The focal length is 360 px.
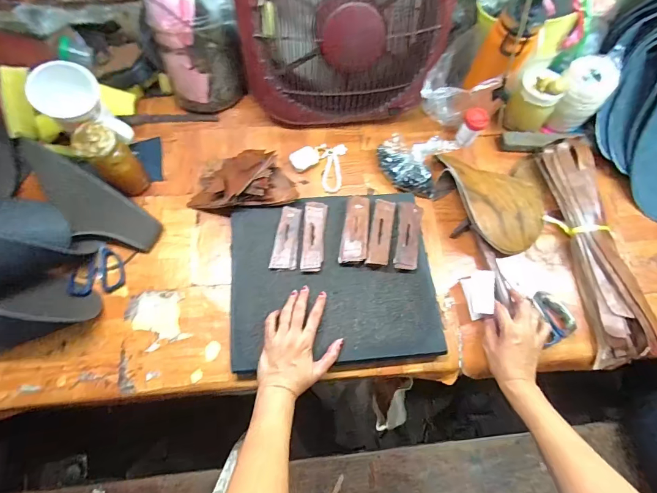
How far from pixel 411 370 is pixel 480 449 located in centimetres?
35.4

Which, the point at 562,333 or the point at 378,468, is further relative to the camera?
the point at 378,468

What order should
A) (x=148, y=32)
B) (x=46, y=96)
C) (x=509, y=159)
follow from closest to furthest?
(x=46, y=96) → (x=148, y=32) → (x=509, y=159)

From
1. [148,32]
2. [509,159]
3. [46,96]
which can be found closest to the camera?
[46,96]

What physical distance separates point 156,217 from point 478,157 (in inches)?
25.42

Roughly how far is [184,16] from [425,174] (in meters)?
0.494

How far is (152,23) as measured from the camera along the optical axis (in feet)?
2.035

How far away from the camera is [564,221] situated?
2.165 ft

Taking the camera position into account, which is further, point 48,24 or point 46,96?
point 48,24

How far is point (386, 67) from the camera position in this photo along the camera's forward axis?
0.742 meters

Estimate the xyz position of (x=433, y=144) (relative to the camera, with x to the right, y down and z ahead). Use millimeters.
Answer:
(196, -192, 668)

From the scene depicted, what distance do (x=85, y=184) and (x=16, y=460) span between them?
0.827 metres

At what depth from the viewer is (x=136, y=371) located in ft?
1.828

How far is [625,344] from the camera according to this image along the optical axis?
1.855 feet

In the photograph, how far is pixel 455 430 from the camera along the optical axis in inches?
48.01

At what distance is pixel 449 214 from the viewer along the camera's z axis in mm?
684

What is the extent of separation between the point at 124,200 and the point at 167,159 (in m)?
0.123

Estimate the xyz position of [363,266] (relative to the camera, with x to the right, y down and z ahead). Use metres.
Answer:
(0.059, 0.034, 0.609)

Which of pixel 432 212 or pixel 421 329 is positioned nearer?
pixel 421 329

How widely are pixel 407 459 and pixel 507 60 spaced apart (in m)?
0.788

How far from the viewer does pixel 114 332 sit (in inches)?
22.62

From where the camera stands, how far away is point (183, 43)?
2.057ft

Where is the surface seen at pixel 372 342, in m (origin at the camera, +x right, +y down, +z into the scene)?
(0.069, 0.151, 0.560)
